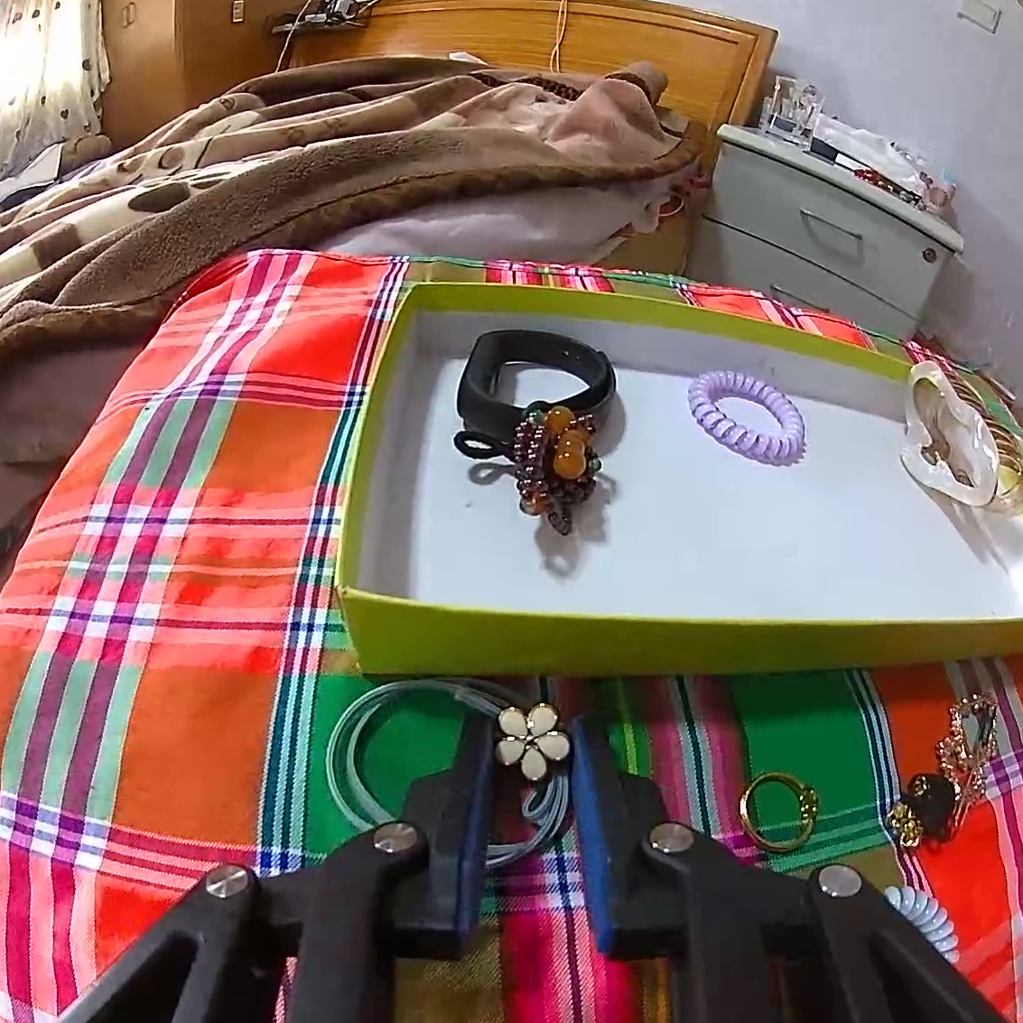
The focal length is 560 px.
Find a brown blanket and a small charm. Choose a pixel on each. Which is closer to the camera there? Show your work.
Brown blanket: at (304, 155), depth ≈ 32.7 cm
Small charm: at (530, 742), depth ≈ 12.0 cm
Comparison: 12.0 < 32.7
Answer: small charm
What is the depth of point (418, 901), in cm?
6.9
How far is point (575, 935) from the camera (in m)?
0.10
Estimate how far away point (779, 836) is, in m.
0.12
